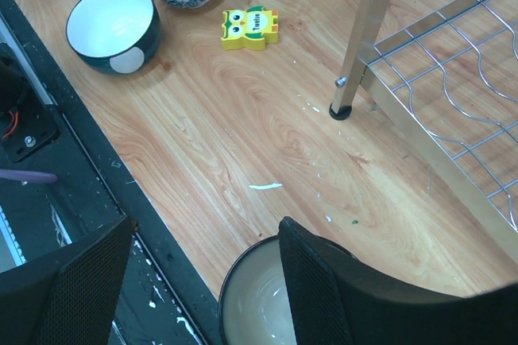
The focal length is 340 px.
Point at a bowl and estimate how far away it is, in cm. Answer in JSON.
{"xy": [114, 34], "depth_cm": 43.7}
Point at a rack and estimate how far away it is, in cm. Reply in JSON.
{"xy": [458, 77], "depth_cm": 36.6}
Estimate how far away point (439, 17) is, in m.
0.320
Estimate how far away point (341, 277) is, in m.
0.081
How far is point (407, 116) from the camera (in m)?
0.286
